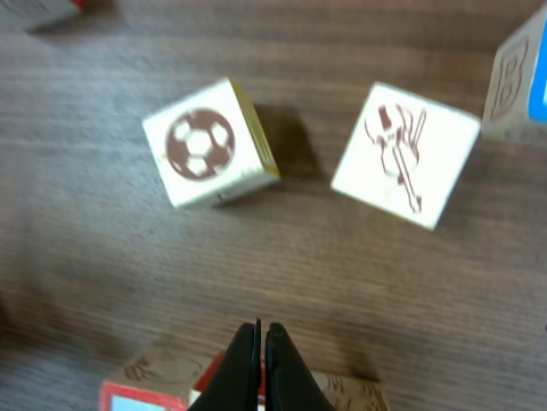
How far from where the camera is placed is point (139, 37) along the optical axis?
5.58 inches

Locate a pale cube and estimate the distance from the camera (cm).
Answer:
(351,393), 12.0 cm

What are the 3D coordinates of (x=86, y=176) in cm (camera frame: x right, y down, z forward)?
(-7.6, -1.2, 14.8)

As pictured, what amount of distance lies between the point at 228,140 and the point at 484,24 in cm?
9.1

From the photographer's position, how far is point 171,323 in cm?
14.3

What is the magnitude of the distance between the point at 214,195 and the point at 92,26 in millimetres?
93

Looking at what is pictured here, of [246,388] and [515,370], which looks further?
[515,370]

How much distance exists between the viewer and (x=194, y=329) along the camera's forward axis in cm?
14.1

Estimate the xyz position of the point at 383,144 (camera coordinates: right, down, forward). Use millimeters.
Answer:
(29, -16, 98)

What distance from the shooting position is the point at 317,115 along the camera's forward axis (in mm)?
130

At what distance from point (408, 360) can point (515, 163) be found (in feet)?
0.24

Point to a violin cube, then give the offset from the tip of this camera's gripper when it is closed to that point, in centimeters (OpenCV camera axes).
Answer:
(405, 154), offset (3.7, -4.8, 0.2)

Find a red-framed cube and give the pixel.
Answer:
(135, 401)

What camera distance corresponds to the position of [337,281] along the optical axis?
131 millimetres

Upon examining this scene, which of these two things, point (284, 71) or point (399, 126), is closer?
point (399, 126)

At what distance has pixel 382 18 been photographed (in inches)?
4.94

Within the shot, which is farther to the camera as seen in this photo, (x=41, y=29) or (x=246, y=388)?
(x=41, y=29)

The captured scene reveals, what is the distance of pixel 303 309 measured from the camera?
0.13 m

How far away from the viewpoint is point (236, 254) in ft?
0.45

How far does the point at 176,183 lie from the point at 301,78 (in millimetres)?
59

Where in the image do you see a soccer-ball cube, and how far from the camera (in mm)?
(206, 142), 106 mm
